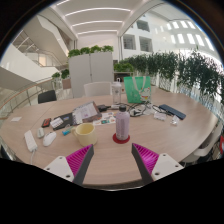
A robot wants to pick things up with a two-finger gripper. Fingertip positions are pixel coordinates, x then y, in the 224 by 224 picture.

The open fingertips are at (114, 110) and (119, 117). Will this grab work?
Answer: No

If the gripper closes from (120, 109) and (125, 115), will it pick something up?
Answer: Yes

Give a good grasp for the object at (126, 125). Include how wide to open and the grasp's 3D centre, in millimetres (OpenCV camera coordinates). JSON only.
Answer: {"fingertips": [[115, 112], [128, 110]], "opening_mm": 61, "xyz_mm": [44, 2, 391]}

